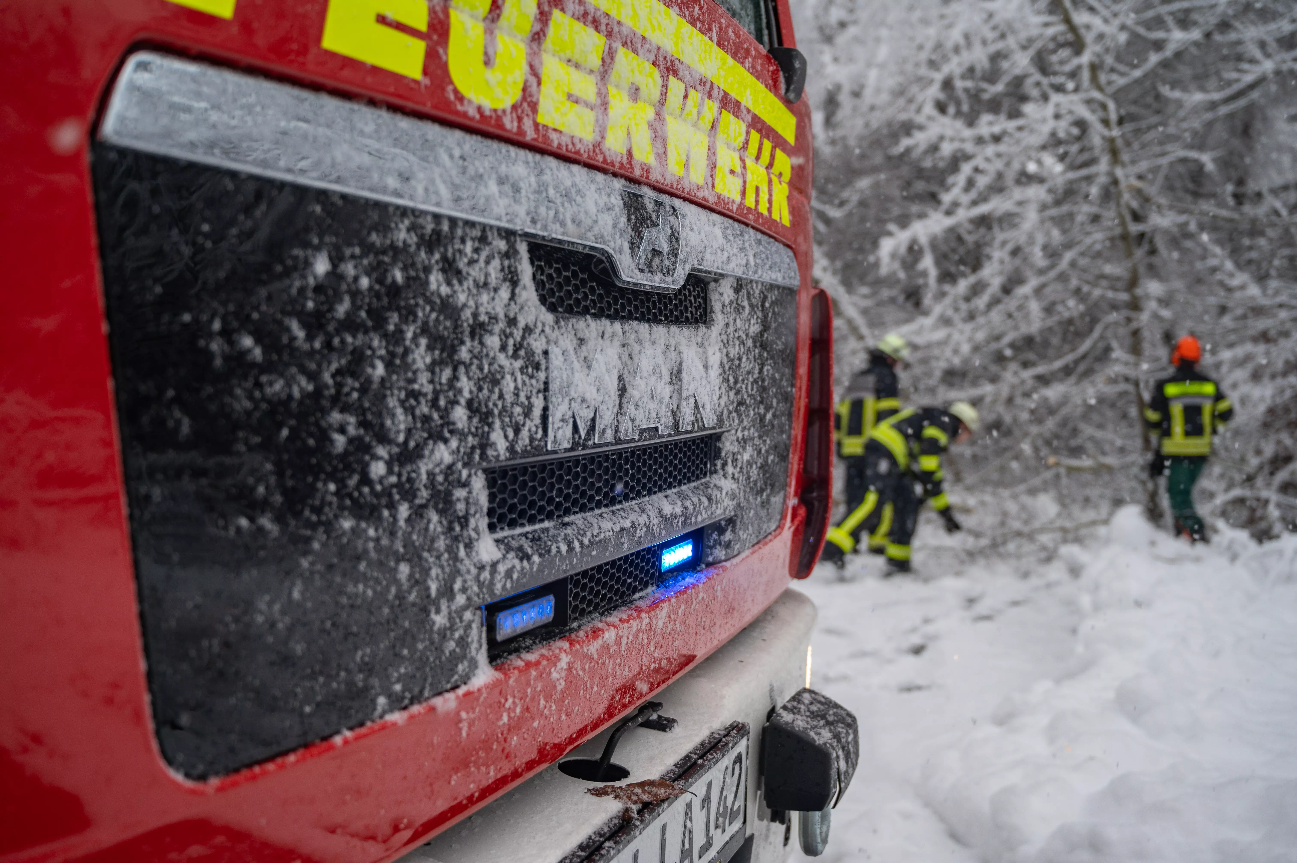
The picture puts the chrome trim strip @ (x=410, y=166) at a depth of 6 feet.
